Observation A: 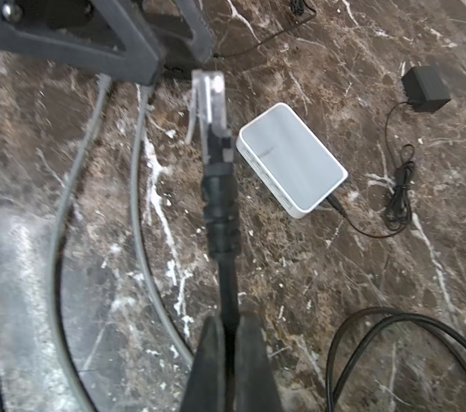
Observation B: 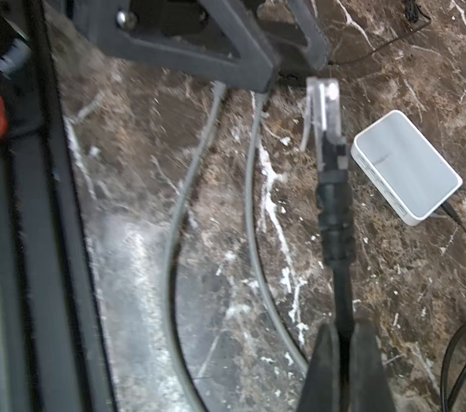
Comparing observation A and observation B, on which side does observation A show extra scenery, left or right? right
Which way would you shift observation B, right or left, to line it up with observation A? left
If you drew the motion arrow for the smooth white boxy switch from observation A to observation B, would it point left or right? right
